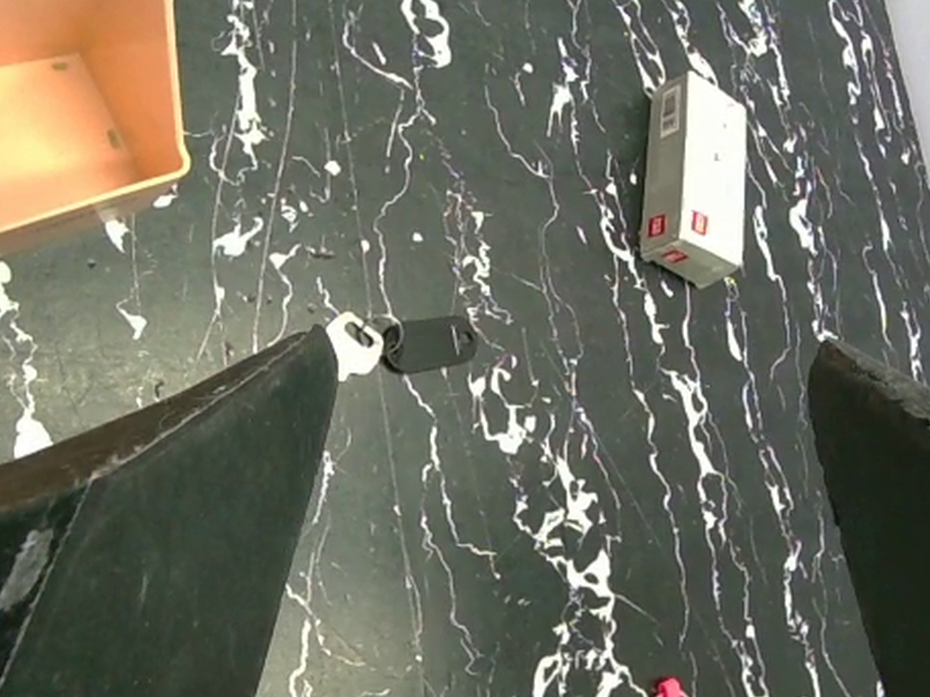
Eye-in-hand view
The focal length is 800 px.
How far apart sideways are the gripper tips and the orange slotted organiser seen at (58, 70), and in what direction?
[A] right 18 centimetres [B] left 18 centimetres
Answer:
[B]
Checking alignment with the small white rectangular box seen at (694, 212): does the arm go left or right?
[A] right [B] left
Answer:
[A]
